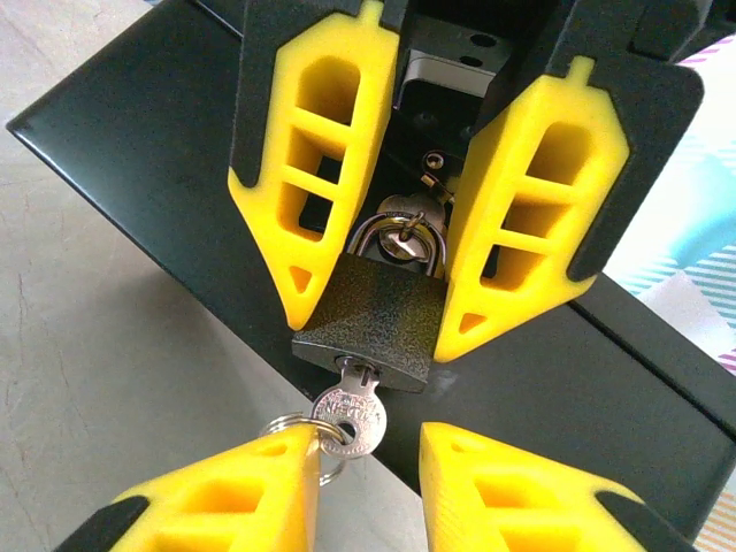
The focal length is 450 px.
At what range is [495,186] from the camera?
0.08 meters

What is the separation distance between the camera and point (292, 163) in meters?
0.08

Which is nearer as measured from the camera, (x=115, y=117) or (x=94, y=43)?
(x=115, y=117)

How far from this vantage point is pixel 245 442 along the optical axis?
0.26 meters

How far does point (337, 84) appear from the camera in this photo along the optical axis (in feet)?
0.26

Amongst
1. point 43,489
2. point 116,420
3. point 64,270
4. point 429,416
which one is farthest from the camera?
point 64,270

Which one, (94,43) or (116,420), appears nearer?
(116,420)

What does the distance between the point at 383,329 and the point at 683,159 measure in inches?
20.75

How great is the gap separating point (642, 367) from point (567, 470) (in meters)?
0.08

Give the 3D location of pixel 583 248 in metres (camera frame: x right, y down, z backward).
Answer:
(0.042, -0.005, -0.085)

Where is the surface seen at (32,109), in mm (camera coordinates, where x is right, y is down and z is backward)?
(-100, -51, -135)

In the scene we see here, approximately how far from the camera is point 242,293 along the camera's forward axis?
5.14 inches

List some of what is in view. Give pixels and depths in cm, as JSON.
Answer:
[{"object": "dark box", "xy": [151, 174], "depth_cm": 13.4}, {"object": "silver key", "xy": [353, 416], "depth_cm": 9.9}, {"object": "small grey padlock", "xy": [374, 314], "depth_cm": 10.3}]

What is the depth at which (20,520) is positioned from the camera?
0.553ft

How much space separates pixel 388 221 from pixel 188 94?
0.08m

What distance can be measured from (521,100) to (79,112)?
0.423 feet

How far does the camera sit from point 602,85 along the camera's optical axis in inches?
2.81

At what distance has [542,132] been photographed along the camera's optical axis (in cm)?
7.6
